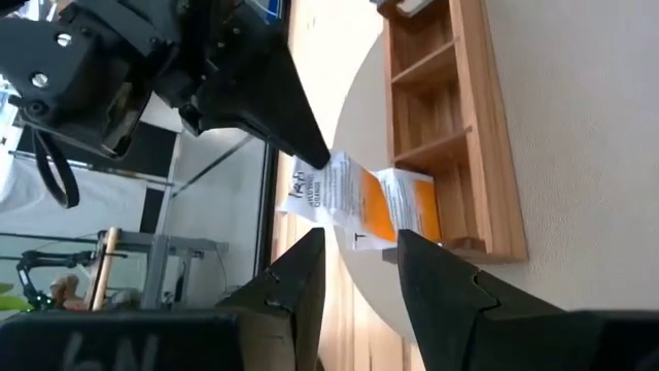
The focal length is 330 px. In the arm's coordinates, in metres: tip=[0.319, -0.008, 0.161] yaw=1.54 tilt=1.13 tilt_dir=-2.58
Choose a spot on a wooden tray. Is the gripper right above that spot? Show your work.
Wooden tray: at (449, 144)
Where the gripper would land: (556, 302)
Error right in the image ~ -0.021 m
Error up in the image ~ 0.107 m
Image right, in the arm's axes = (cos(yaw), sin(yaw)) = (cos(1.54), sin(1.54)) = (0.031, 1.000)
Image up, in the arm's axes = (-sin(yaw), cos(yaw)) = (-1.000, 0.031)
Move = error right * image right + error up * image up = -0.021 * (0.031, 1.000) + 0.107 * (-1.000, 0.031) = (-0.108, -0.018) m
Goal = tip + move = (0.319, -0.008) + (-0.108, -0.018) = (0.211, -0.026) m
Length of the move = sqrt((-0.108)**2 + (-0.018)**2) = 0.109 m
Lined up (within 0.02 m)? 0.109 >= 0.02, so no
